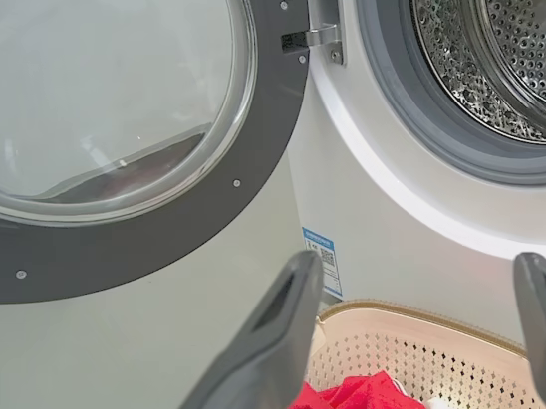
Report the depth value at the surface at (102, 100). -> 0.425 m.
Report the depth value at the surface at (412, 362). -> 0.549 m.
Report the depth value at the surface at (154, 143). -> 0.455 m.
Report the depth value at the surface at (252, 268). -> 0.885 m.
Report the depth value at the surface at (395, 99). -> 0.503 m.
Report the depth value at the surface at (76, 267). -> 0.467 m.
